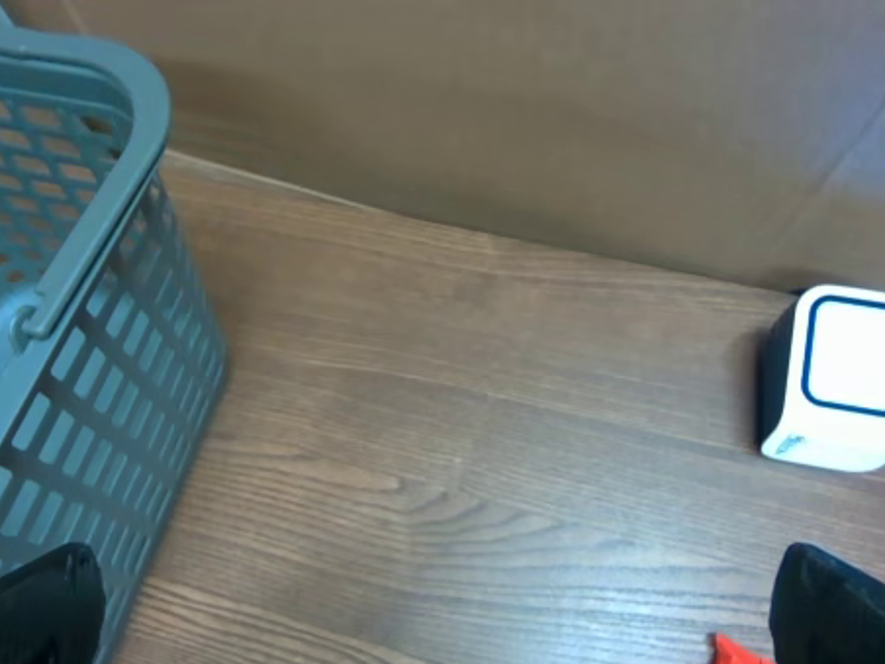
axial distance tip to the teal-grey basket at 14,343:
17.9 centimeters.
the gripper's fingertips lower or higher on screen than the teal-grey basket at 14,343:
Lower.
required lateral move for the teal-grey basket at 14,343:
Left.
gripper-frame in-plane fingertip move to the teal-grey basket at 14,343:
Left 18.1 centimeters, down 4.5 centimeters.
